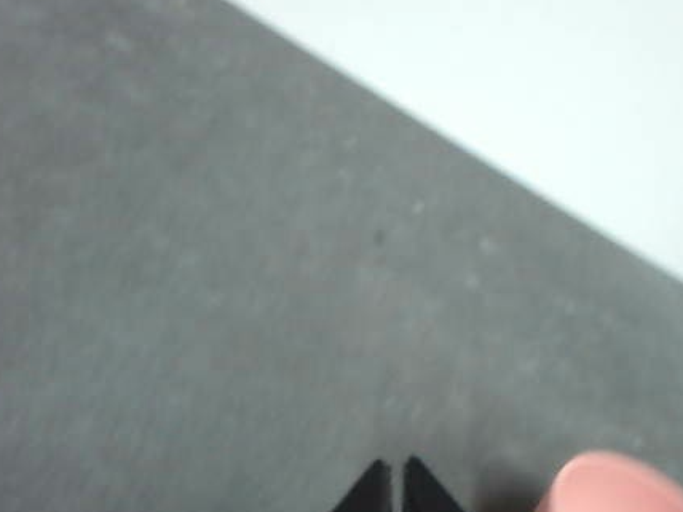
**So how far away from us is point (198,220) in this picture?
A) 39.3 centimeters B) 23.4 centimeters**
A

**Estimate the camera's range to point (86,123).
A) 90.5 centimeters B) 433.6 centimeters C) 198.0 centimeters D) 41.3 centimeters**
D

**How much farther off is point (93,173) than point (216,448)?
A) 1.1 centimeters B) 4.8 centimeters C) 10.2 centimeters D) 2.2 centimeters**
C

**What is the distance between point (198,220) and point (59,48), measured point to point?
A) 15.8 centimeters B) 11.0 centimeters C) 5.4 centimeters D) 7.7 centimeters**
A

**point (442,257) further than 80 centimeters from cam
A) Yes B) No**
B

**What's the 3D distance point (93,173) to point (442,257)?
A) 52.8 centimeters B) 24.1 centimeters**
B

